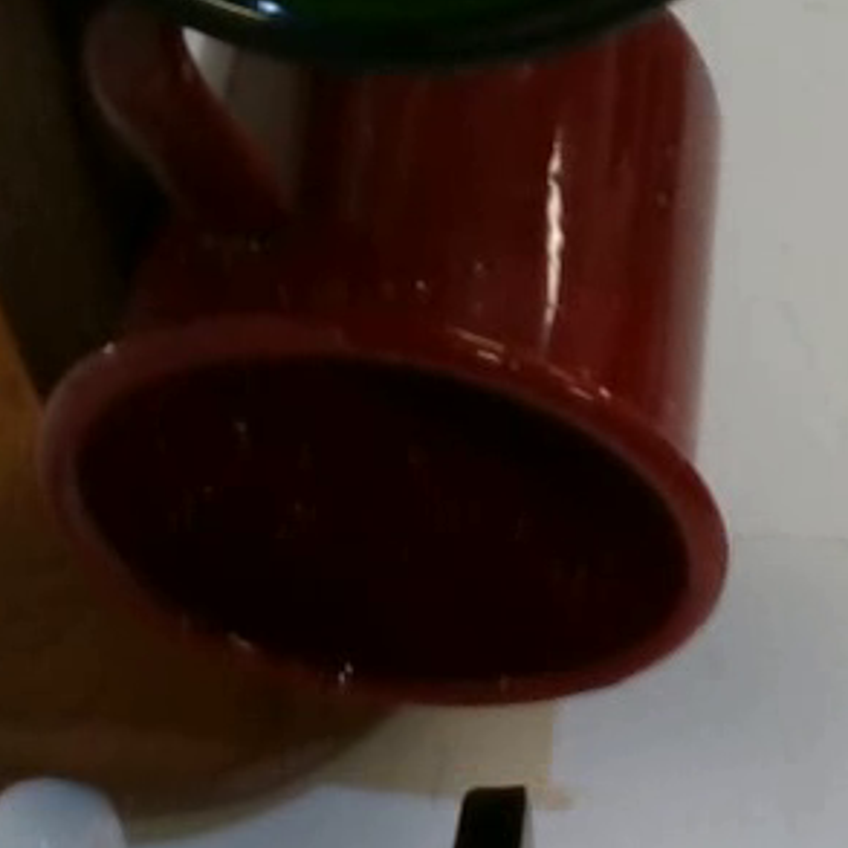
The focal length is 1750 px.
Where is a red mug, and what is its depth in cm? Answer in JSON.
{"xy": [377, 438], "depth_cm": 30.2}
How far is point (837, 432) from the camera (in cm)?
36.2
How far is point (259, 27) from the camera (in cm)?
16.5
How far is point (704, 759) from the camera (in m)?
0.331
